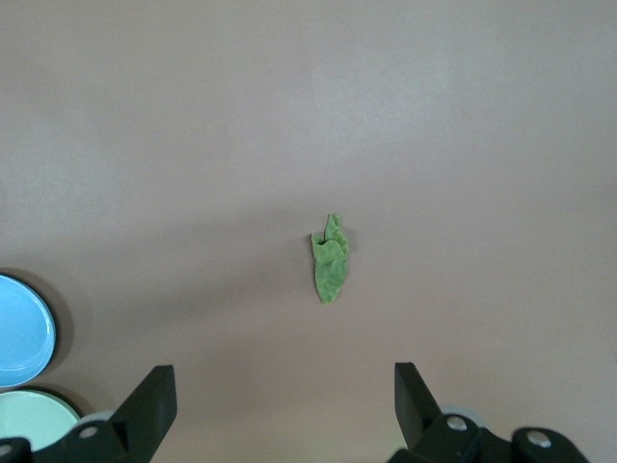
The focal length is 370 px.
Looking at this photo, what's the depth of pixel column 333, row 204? 58.0 centimetres
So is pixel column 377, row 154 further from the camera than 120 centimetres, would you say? Nope
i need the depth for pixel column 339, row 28 52.9 centimetres
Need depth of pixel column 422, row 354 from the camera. 63.1 centimetres
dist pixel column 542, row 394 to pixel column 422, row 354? 22.9 centimetres
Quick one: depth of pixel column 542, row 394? 64.7 centimetres
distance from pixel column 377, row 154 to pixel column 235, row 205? 23.1 centimetres
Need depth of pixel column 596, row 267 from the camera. 60.1 centimetres
